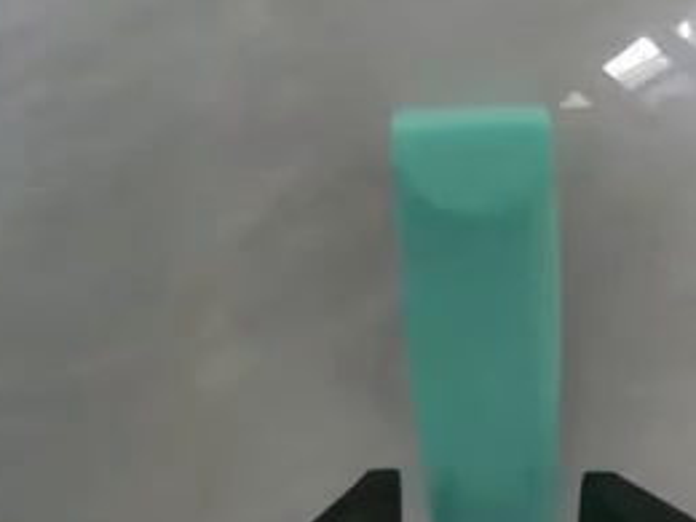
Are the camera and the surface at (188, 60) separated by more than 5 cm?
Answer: yes
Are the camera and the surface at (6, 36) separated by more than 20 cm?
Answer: no
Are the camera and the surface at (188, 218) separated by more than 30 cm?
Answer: no
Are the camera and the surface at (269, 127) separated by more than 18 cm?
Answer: no
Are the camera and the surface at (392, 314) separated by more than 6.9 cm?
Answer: yes
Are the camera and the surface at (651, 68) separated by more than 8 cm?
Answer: yes
